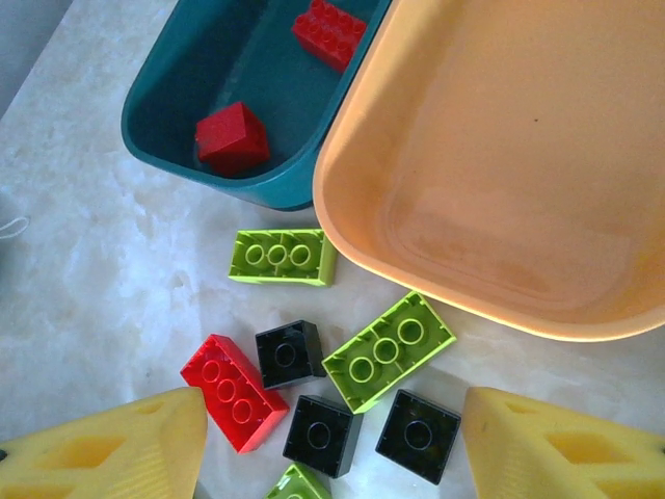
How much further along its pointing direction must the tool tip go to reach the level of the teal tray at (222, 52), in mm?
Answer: 293 millimeters
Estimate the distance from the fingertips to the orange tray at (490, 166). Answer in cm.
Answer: 18.7 centimeters
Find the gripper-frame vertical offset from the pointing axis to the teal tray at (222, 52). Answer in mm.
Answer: 76 millimeters up
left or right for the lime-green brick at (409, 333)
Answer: right
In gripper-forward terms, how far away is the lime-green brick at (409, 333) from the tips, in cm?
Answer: 10.3 centimeters
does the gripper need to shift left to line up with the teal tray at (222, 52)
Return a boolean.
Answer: true
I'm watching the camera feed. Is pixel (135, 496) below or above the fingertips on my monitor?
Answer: below
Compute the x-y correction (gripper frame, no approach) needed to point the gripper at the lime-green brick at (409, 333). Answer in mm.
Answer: 39 millimeters right, 56 millimeters down
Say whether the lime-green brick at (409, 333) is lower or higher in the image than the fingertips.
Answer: higher
